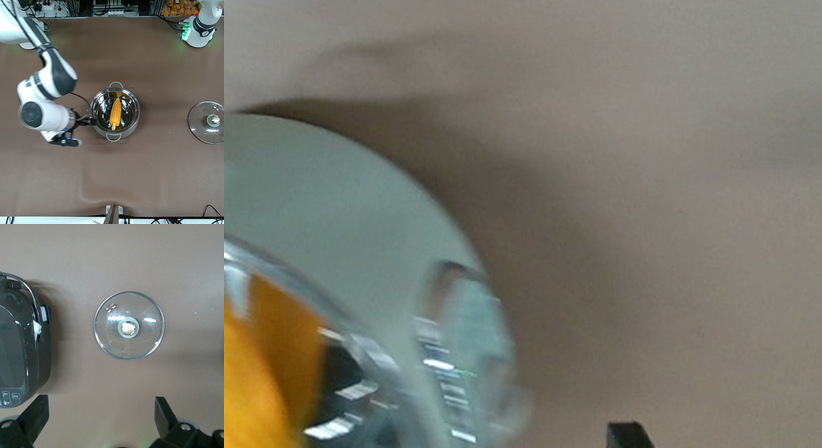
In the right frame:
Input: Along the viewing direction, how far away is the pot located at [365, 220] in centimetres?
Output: 28.1 centimeters.
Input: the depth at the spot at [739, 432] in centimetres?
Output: 40.8 centimeters.
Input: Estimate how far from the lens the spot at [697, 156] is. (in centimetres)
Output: 34.0 centimeters.
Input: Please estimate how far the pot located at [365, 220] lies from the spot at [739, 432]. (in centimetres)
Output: 25.8 centimeters.
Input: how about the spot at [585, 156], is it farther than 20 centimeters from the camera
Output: Yes.
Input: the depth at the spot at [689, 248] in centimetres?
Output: 36.1 centimeters.
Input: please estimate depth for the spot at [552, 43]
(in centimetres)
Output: 32.2 centimeters.
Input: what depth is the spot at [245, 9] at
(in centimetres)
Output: 32.7 centimeters.
